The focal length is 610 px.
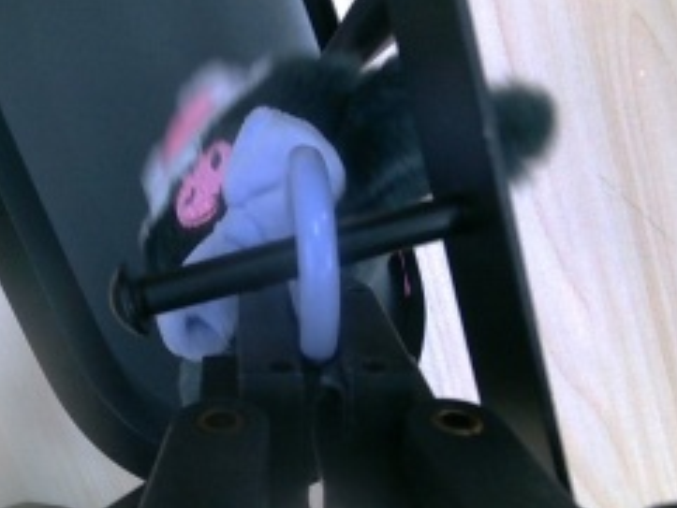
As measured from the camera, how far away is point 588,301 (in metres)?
0.279

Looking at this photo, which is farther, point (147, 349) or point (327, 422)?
point (147, 349)

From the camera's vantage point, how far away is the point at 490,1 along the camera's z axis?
25.3cm

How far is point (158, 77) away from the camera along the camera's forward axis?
23.9 centimetres

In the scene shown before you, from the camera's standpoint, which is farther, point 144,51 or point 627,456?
point 627,456

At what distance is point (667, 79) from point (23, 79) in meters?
0.256

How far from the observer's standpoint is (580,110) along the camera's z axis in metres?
0.264

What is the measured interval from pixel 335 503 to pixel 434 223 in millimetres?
40

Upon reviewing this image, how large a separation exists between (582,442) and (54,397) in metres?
0.241

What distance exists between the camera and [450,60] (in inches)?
3.14

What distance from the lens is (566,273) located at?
0.275 metres

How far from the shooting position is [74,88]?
23.6 cm

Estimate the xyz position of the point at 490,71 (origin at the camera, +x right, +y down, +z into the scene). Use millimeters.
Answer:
(58, -72, 257)

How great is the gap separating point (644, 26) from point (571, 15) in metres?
0.029

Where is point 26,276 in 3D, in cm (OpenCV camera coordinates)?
(-13.4, 0.9, 24.6)

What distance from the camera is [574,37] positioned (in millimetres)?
259

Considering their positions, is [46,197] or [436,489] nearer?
[436,489]

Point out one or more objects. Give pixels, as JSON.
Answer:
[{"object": "plush toy", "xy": [257, 172]}]
